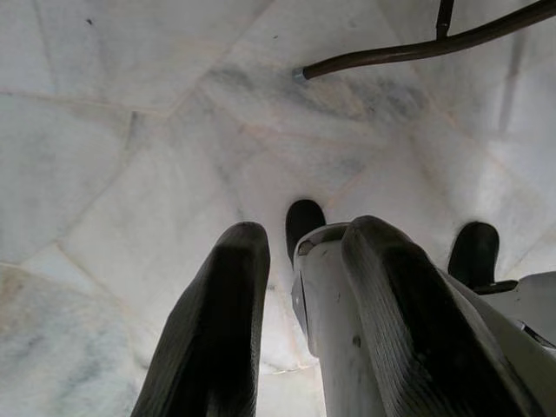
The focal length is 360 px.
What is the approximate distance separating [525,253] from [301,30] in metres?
0.588

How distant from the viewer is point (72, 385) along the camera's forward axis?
0.665m

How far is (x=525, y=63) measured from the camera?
25.16 inches

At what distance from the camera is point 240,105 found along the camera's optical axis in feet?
2.126

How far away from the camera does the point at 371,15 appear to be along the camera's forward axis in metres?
0.641

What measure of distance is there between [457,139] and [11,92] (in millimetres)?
846

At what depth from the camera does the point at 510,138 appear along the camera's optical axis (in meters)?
0.643

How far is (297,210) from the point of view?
633mm

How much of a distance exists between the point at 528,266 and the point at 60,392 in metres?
0.920

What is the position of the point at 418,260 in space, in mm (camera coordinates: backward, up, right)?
(-70, -11, 28)

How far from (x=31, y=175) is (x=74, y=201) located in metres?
0.097

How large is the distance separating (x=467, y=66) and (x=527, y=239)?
340 millimetres

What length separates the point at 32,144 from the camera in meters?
0.659

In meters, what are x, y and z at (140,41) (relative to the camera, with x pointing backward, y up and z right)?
(-0.651, 0.311, -0.266)

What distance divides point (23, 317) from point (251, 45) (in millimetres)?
674

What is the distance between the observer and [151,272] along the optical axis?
2.157 ft

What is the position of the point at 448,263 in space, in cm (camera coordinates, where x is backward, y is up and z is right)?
(-64.9, -10.6, 31.2)

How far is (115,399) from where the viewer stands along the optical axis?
26.33 inches
